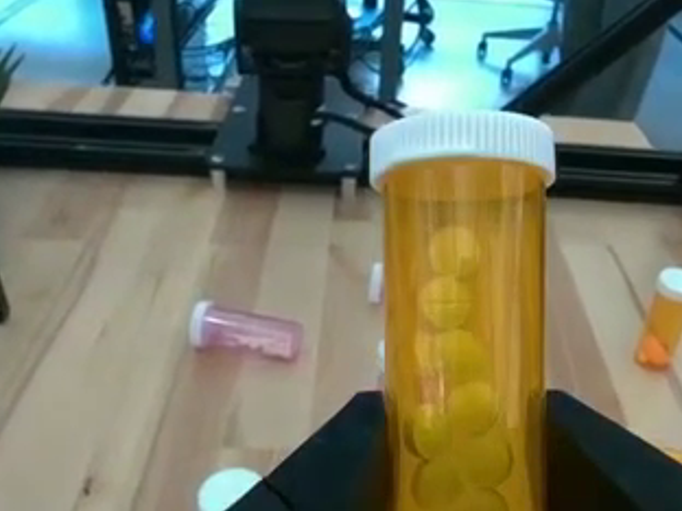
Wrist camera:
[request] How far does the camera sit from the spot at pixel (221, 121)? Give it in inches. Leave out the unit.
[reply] 27.7
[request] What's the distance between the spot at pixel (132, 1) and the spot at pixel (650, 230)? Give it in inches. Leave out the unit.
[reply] 86.9
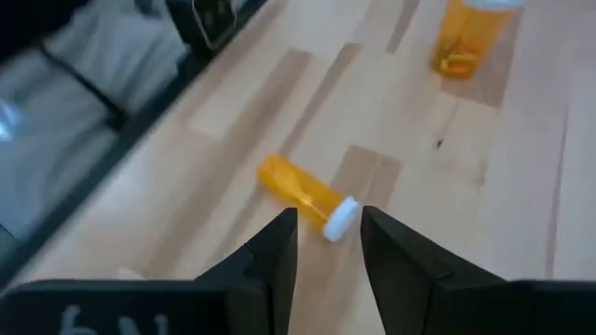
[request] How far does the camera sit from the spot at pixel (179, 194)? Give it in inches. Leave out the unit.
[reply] 7.9
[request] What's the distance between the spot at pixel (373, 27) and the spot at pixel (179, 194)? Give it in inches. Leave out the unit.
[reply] 8.9
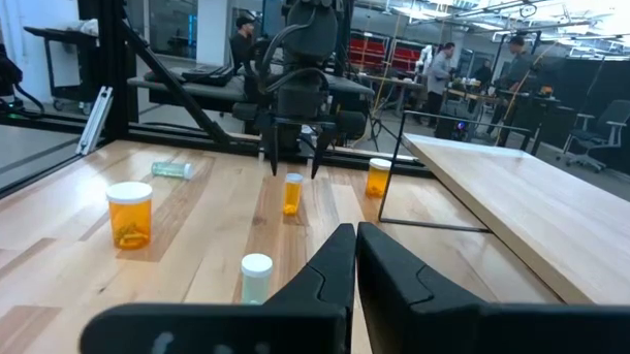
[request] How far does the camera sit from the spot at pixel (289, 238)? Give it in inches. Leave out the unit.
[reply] 17.9
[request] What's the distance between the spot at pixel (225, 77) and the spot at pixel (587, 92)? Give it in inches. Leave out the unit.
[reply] 195.4
